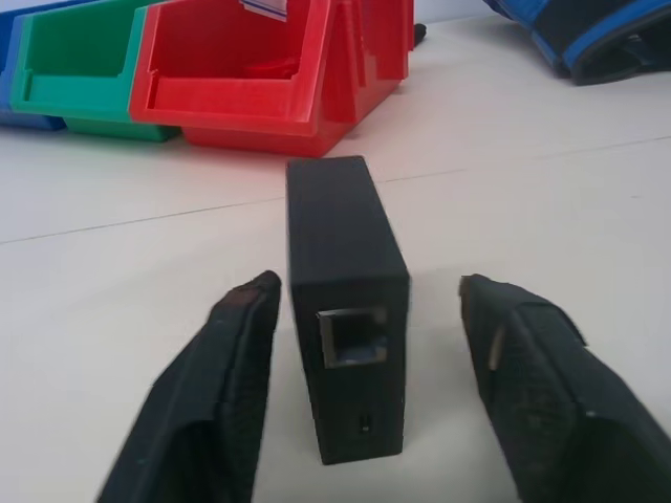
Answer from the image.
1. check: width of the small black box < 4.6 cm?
yep
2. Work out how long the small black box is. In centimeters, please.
7.6 cm
